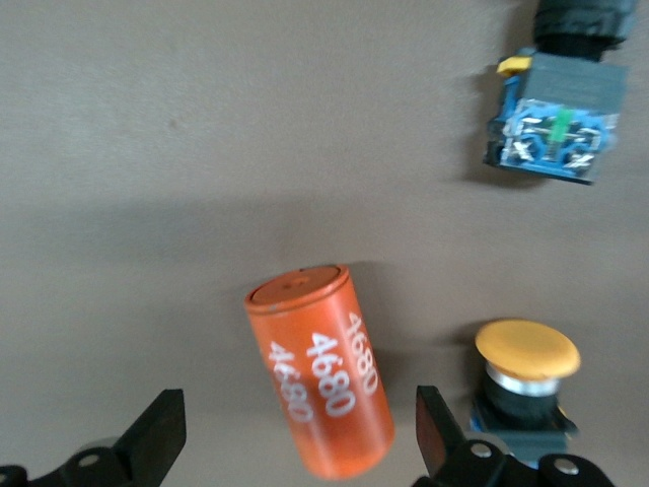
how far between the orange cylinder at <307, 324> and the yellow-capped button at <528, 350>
9.1 cm

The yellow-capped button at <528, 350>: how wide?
3.9 cm

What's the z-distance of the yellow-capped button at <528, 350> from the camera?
15.9 cm

